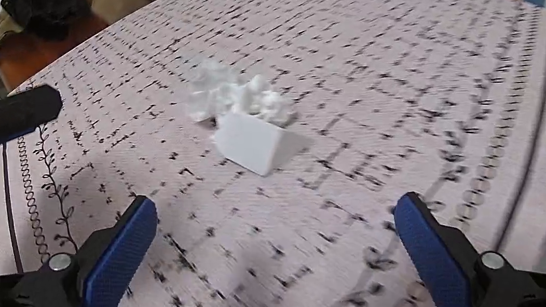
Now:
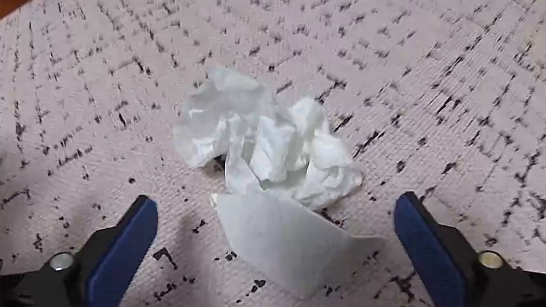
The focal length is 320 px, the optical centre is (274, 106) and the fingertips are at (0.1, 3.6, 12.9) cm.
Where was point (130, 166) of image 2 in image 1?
[161, 135]
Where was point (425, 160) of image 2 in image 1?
[338, 101]
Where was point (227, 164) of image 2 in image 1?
[216, 117]
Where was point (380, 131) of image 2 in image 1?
[308, 91]
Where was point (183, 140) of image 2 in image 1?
[192, 111]
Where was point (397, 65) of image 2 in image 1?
[324, 55]
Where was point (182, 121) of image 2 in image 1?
[190, 98]
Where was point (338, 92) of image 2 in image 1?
[283, 76]
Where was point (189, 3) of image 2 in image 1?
[186, 43]
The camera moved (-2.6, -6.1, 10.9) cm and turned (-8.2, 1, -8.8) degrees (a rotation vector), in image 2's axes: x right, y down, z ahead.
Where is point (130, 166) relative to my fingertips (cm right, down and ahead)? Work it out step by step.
Match in image 1: (161, 135)
Lens distortion: noticeable, but triangulation still works here
Corrected for the turn = (161, 135) rotated by (8.2, -1, 8.8) degrees = (155, 71)
Parallax in y = 71 - 166 = -95 px
Pixels from centre = 71 - 106 = -35 px
Depth = (focal length * move down - pixels from centre * move ahead) / parallax = (320 * (-6.1) - (-35) * 10.9) / (-95) = (-1952 - (-381.5)) / (-95) = -1570.5 / (-95) = 16.5 cm
Right of the camera: about -8.2 cm
Down from the camera: about 3.4 cm
From the fingertips = (right, down, depth) - fingertips = (-8.2, 3.4, 16.5) - (0.1, 3.6, 12.9) = (-8.3, -0.2, 3.6) cm
Would the fingertips close on that exact spot? no
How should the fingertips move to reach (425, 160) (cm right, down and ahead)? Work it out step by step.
Match in image 1: (338, 101)
Lens distortion: noticeable, but triangulation still works here
Corrected for the turn = (338, 101) rotated by (8.2, -1, 8.8) degrees = (336, 65)
Parallax in y = 65 - 160 = -95 px
Pixels from centre = 65 - 106 = -41 px
Depth = (focal length * move down - pixels from centre * move ahead) / parallax = (320 * (-6.1) - (-41) * 10.9) / (-95) = (-1952 - (-446.9)) / (-95) = -1505.1 / (-95) = 15.8 cm
Right of the camera: about 8.2 cm
Down from the camera: about 2.9 cm
From the fingertips = (right, down, depth) - fingertips = (8.2, 2.9, 15.8) - (0.1, 3.6, 12.9) = (8.1, -0.7, 2.9) cm
Would the fingertips close on that exact spot? no
